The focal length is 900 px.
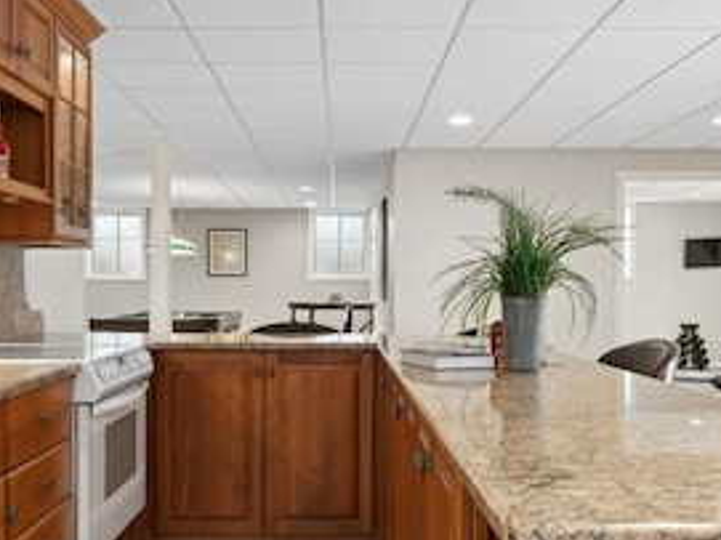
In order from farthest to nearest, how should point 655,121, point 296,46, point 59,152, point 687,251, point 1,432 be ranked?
point 687,251 > point 655,121 > point 296,46 > point 59,152 > point 1,432

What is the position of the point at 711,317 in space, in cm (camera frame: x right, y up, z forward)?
(444, -60, 1158)

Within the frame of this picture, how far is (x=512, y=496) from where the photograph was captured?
107cm

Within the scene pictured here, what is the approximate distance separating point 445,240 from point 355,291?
20.0 feet

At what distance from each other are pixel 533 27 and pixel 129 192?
7650 millimetres

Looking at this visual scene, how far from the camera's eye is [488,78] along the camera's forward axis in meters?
4.87

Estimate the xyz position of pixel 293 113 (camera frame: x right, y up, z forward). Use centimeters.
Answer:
(-44, 102, 586)

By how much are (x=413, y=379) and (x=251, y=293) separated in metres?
11.0

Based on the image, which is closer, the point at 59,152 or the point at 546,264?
the point at 546,264

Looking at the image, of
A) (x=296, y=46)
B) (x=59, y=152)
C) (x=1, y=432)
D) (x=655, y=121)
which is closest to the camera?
(x=1, y=432)

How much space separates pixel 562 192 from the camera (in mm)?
7444

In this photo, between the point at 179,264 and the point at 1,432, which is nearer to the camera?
the point at 1,432

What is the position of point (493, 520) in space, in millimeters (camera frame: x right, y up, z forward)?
(149, -281, 1022)

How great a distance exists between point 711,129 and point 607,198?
1.14 m

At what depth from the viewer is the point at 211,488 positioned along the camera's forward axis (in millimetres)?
3799

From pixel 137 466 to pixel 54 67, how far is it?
156cm

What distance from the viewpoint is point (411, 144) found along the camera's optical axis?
7.16 m

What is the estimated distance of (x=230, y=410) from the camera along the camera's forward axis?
3803 millimetres

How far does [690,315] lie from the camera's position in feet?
37.9

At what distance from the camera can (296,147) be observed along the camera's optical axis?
7346 mm

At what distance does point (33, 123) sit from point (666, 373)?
7.95ft

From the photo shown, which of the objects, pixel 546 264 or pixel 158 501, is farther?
pixel 158 501

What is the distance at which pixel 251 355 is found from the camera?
3.82m
